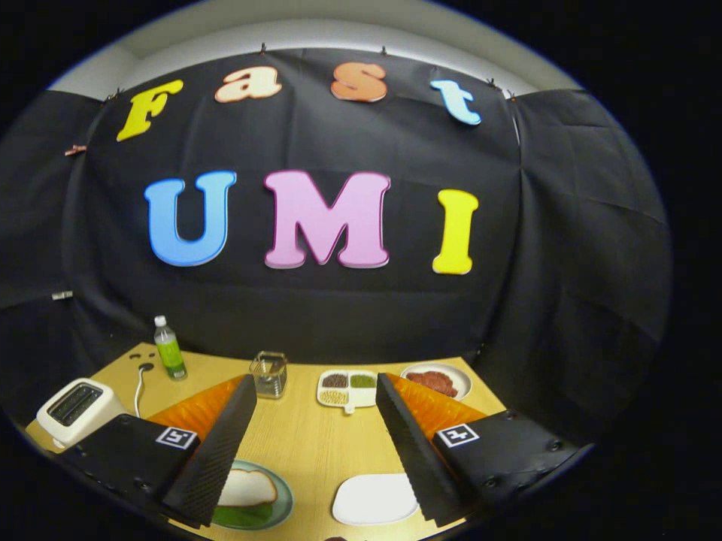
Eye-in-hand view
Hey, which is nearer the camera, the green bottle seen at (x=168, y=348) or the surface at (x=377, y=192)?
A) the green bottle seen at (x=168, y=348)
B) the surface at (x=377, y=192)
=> A
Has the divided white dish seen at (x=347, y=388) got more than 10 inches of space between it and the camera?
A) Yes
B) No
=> A
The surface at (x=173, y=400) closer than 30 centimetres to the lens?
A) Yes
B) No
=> B
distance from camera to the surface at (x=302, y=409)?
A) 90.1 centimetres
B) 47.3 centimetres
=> B
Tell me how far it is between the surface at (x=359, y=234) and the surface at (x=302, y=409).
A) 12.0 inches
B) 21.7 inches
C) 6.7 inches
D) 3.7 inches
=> B
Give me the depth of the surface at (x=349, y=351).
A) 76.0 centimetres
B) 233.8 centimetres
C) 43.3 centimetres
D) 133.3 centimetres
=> A
